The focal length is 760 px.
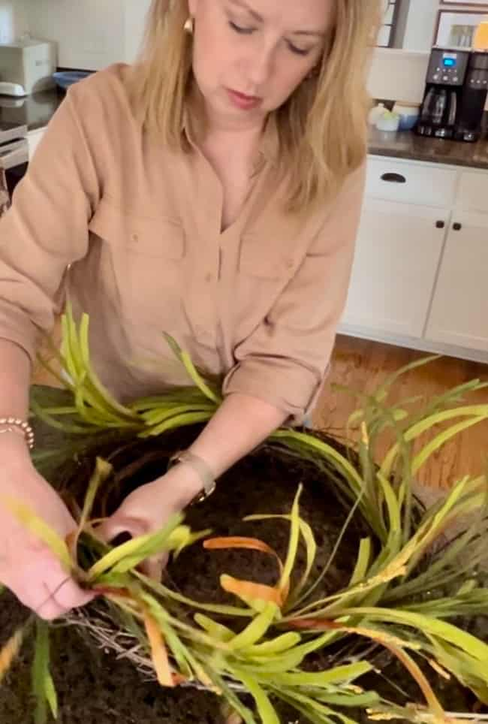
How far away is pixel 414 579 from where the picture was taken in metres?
0.62

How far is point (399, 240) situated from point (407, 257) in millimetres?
69

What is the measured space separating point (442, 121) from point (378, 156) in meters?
0.36

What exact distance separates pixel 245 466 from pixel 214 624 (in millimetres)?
285

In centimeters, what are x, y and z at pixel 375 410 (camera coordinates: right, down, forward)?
(12, 5, 71)

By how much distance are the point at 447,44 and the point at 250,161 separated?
8.73ft

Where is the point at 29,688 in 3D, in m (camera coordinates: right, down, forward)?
(-0.17, 0.25, 0.59)

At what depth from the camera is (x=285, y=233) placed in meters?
0.95

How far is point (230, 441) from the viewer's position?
750 mm

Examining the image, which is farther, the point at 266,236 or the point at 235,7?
the point at 266,236

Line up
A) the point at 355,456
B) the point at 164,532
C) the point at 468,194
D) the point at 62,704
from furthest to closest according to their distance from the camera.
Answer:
the point at 468,194 > the point at 355,456 > the point at 62,704 > the point at 164,532

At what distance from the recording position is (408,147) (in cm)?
267

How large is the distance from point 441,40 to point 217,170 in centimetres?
268

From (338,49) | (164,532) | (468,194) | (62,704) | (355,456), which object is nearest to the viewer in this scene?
(164,532)

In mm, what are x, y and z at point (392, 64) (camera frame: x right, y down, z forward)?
(575, -1151, 2953)

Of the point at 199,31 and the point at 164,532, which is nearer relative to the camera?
the point at 164,532

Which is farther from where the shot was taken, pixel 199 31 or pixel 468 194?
pixel 468 194

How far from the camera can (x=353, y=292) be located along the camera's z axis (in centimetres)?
293

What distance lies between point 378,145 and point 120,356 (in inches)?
76.7

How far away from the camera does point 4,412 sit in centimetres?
69

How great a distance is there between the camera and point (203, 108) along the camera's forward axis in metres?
0.96

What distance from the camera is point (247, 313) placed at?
3.21 feet

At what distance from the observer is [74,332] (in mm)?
717
